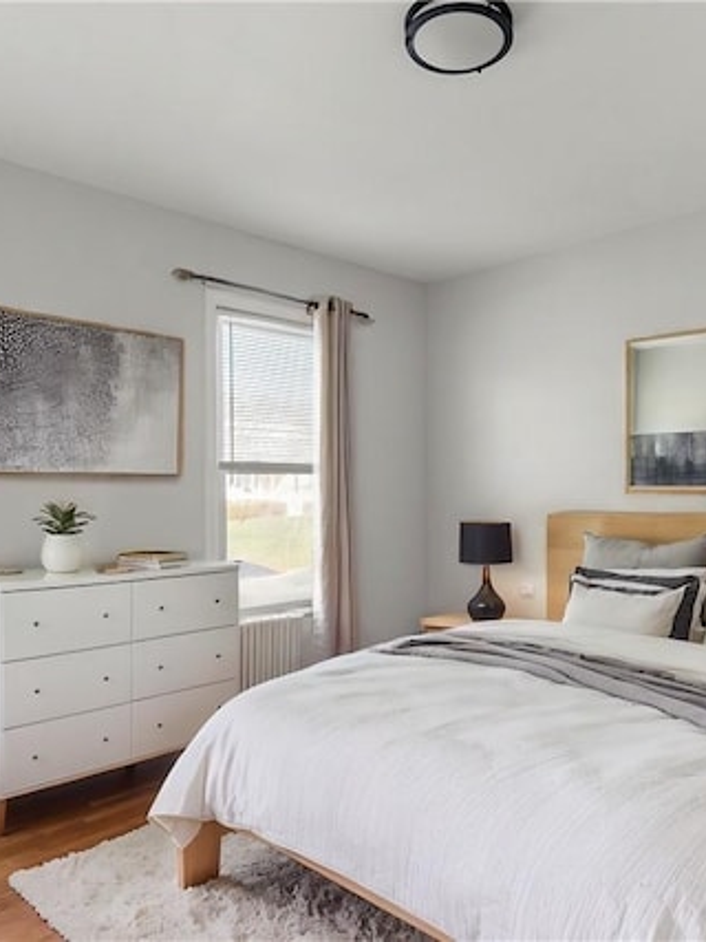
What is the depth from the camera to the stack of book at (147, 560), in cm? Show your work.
Edges: (116, 560), (188, 558)
Physical size across the view ~ 32.2 cm
Apparent size = sqrt((188 - 116)**2 + (560 - 558)**2) = 72 px
Focal length ~ 750 px
Distance from the camera = focal length * physical size / apparent size = 750 * 32.2 / 72 = 335.4 cm
